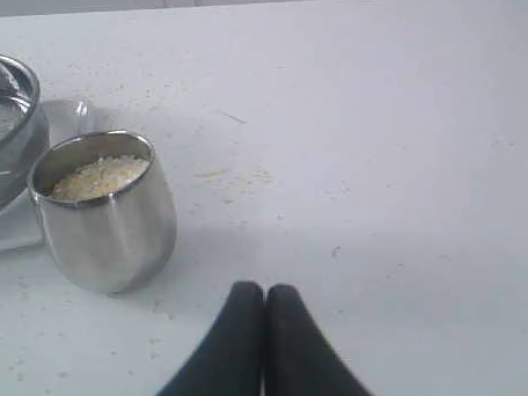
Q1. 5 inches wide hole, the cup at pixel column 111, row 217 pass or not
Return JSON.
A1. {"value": true}

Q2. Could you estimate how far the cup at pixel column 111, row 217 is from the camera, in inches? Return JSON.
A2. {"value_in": 11.7}

